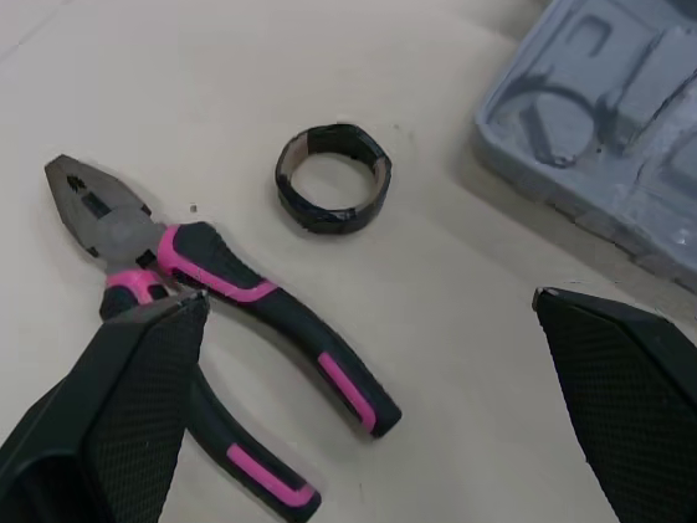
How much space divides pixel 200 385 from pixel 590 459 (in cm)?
11.5

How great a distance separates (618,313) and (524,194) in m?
0.11

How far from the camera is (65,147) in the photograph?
200mm

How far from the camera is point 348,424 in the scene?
0.16 meters

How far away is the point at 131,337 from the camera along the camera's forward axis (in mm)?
71

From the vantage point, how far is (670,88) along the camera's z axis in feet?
0.64

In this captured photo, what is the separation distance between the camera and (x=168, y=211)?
0.19m

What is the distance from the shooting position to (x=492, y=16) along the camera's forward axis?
22.2 cm

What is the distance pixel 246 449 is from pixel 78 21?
0.21 metres

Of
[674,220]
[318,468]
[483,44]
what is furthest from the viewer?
[483,44]

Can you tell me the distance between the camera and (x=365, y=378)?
0.495 feet

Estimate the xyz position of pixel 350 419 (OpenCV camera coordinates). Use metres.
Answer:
(0.000, 0.053, 0.162)

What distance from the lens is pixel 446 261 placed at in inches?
7.11

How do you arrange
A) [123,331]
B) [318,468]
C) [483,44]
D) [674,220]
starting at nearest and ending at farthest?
[123,331]
[318,468]
[674,220]
[483,44]

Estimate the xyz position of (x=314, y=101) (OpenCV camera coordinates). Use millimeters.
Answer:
(-15, -68, 208)

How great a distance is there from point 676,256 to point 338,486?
0.441 ft

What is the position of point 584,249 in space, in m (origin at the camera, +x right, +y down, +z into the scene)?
(0.086, -0.004, 0.180)

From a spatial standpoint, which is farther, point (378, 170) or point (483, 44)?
point (483, 44)

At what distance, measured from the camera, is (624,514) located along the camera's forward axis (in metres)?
0.07

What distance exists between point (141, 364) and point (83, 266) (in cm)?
13.4

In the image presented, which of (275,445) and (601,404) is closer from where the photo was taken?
(601,404)

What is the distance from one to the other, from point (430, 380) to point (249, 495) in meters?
0.07

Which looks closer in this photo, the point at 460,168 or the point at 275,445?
the point at 275,445
